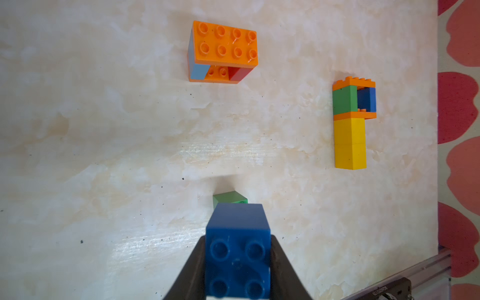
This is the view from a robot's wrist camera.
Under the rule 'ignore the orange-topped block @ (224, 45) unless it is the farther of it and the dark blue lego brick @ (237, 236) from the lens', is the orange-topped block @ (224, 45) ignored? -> No.
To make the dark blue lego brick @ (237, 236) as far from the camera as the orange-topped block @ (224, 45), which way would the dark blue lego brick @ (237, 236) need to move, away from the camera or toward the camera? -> Away from the camera.
